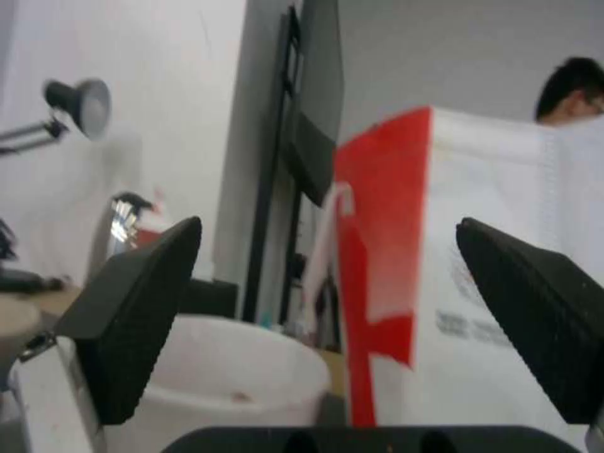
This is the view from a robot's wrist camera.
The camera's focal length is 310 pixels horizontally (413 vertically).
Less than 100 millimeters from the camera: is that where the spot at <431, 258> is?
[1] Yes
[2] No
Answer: 2
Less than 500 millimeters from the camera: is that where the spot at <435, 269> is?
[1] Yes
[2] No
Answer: 1
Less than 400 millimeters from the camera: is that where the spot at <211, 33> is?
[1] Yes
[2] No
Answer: 2
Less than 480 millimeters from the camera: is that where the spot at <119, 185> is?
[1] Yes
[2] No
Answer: 2
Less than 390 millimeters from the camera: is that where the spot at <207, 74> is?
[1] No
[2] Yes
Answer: 1
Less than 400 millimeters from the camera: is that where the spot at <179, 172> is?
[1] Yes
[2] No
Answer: 2
